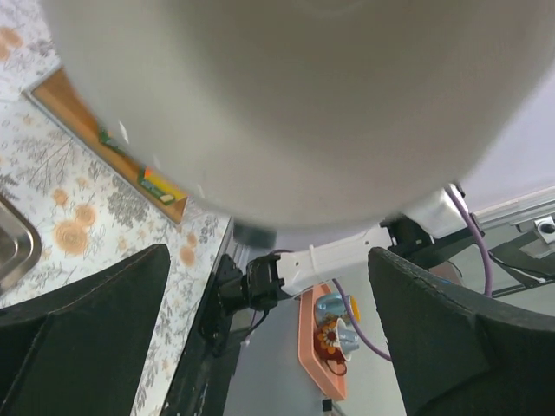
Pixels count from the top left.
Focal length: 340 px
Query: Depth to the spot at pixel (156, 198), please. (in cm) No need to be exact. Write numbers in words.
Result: fifty-eight centimetres
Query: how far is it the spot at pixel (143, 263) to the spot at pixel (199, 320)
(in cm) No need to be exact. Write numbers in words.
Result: fifty centimetres
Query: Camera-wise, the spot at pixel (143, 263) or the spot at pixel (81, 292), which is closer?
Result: the spot at pixel (81, 292)
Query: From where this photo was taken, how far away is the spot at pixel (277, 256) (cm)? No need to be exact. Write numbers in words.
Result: fifty-nine centimetres
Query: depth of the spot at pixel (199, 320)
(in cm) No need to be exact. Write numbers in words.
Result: fifty-eight centimetres
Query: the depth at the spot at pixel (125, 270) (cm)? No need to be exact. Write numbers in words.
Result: eleven centimetres
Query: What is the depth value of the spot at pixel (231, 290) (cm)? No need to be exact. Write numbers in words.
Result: sixty-three centimetres
